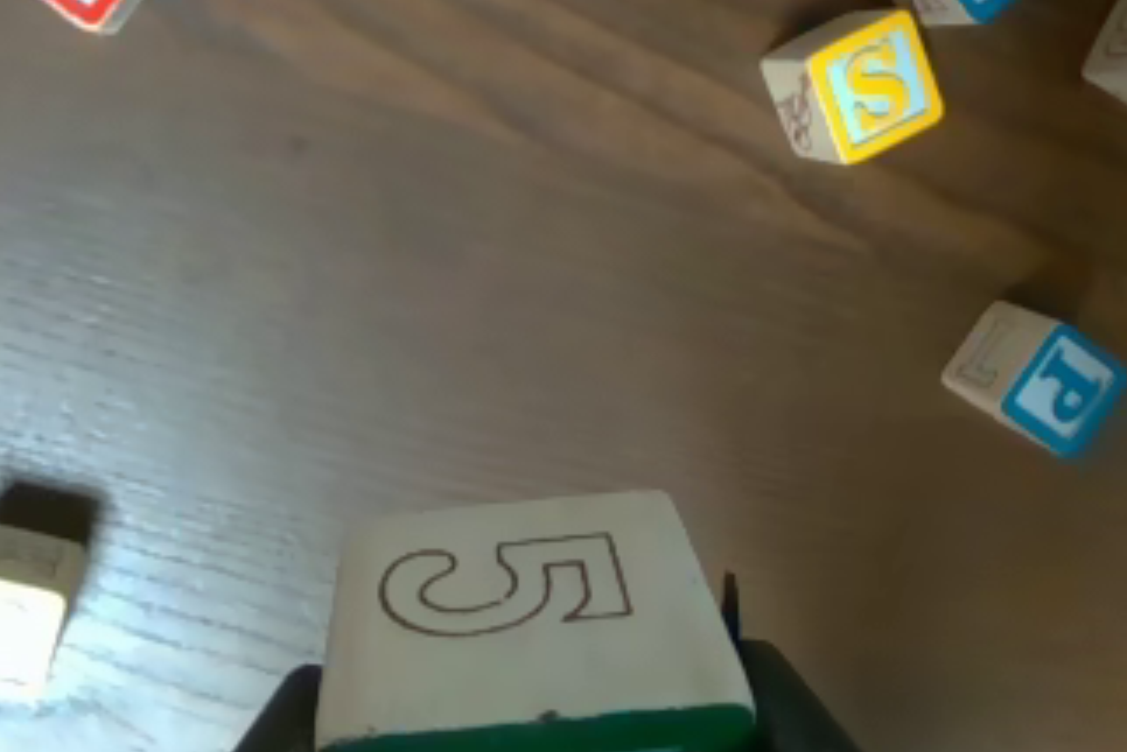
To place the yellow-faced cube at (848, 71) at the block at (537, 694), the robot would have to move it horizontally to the left in the image.
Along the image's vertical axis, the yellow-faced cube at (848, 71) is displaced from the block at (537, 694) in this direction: up.
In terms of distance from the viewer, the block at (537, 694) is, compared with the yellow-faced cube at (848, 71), closer.
